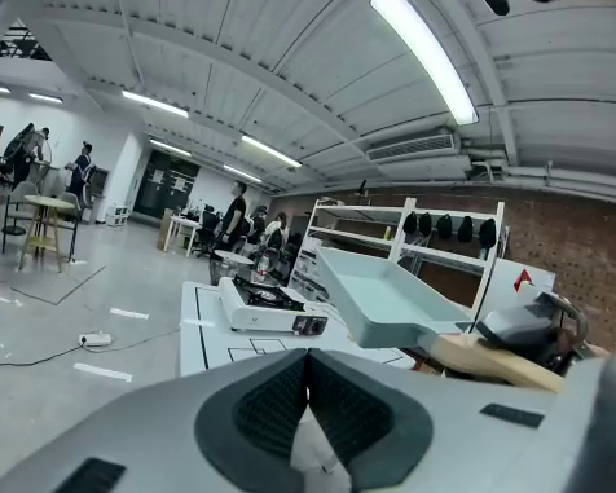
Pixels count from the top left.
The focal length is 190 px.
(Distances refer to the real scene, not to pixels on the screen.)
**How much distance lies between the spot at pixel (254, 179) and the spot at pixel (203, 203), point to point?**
1.61 m

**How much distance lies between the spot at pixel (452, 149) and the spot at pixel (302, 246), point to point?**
3.10 m

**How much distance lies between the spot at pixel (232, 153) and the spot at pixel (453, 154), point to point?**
5.22 m

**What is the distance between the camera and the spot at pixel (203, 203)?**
5.06 m

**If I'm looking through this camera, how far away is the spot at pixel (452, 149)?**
1.81 m

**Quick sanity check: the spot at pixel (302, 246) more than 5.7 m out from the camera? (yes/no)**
No

